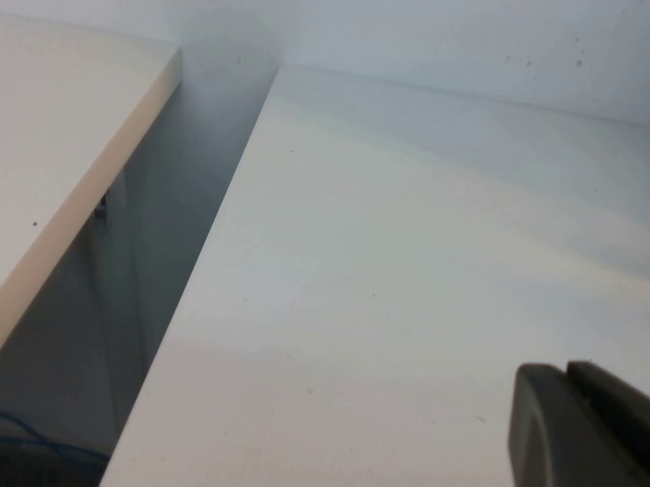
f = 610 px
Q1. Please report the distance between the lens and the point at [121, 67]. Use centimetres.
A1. 55 cm

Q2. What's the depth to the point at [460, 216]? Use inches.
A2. 17 in

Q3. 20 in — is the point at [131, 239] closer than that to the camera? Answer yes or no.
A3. No

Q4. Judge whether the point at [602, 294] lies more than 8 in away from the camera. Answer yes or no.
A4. Yes

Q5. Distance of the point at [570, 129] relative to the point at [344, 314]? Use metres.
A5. 0.36 m

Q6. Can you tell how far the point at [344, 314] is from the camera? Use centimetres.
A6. 34 cm

